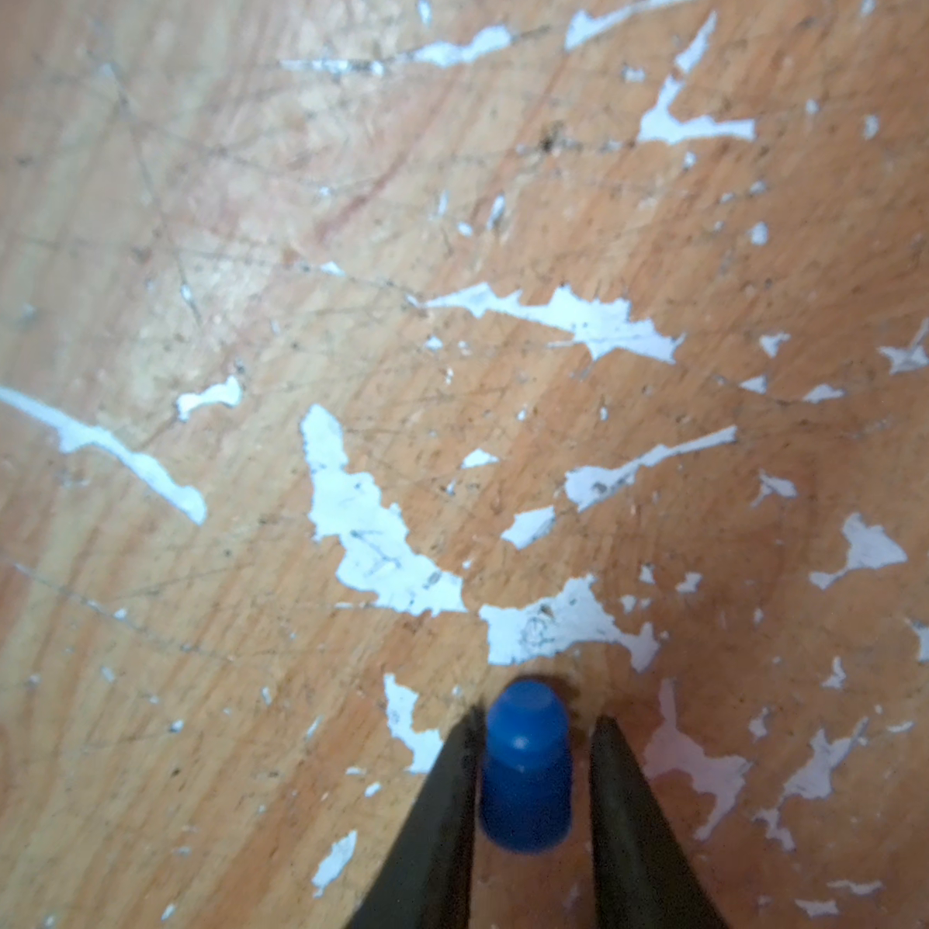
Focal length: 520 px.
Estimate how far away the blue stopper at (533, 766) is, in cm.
8.9
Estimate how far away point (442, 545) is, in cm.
8.7
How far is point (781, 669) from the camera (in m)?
0.10
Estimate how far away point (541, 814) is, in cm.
8.7
